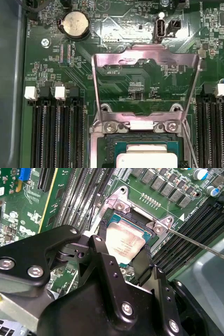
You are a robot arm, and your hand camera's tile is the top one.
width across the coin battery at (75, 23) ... 0.022 m
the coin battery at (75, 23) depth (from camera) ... 0.168 m
